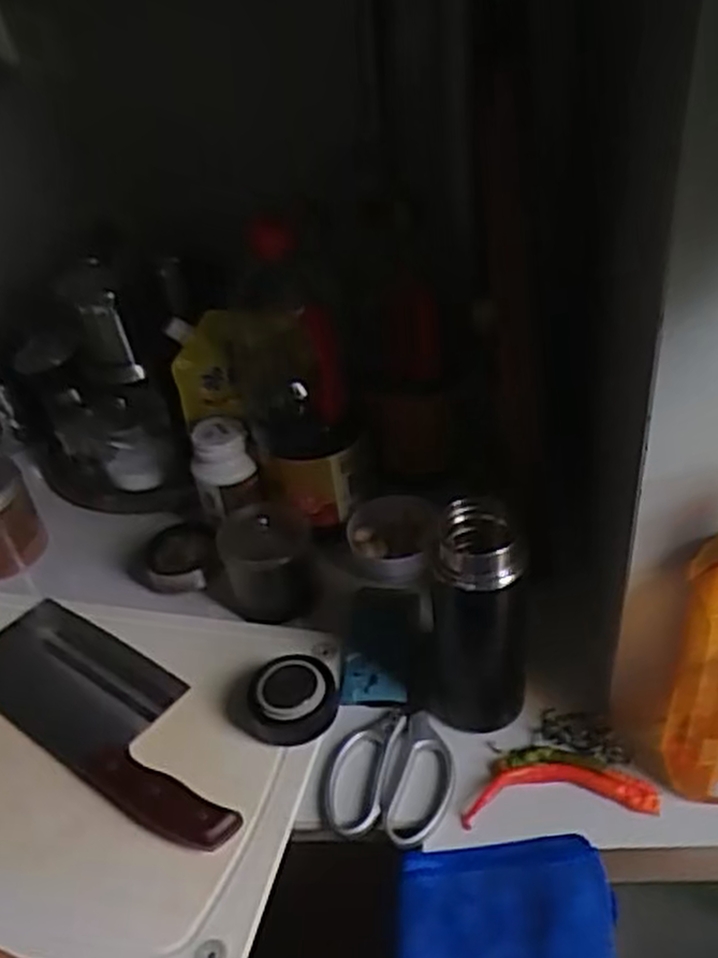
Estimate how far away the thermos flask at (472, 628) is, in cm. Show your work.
Opposite edges: (478, 497), (476, 733)
Real span ≈ 17.2 cm
Span in the image = √((478 − 476)² + (733 − 497)²) = 236 px
Focal length ≈ 840 px
Depth = focal length × real span / span in the image = 840 × 17.2 / 236 = 61.2 cm
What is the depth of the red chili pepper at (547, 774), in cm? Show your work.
Opposite edges: (461, 814), (660, 797)
Real span ≈ 14.3 cm
Span in the image = √((660 − 461)² + (814 − 797)²) = 200 px
Depth = focal length × real span / span in the image = 840 × 14.3 / 200 = 60.1 cm
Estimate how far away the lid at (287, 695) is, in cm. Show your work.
Opposite edges: (292, 654), (292, 746)
Real span ≈ 7.1 cm
Span in the image = 746 − 654 = 92 px
Depth = focal length × real span / span in the image = 840 × 7.1 / 92 = 64.8 cm
